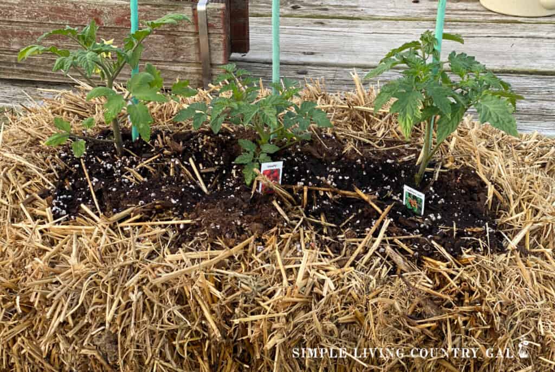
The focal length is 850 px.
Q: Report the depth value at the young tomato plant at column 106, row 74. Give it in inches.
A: 60.1
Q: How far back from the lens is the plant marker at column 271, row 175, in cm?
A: 155.6
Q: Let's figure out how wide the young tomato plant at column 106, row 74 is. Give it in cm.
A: 31.7
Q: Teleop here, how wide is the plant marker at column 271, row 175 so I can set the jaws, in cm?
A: 4.0
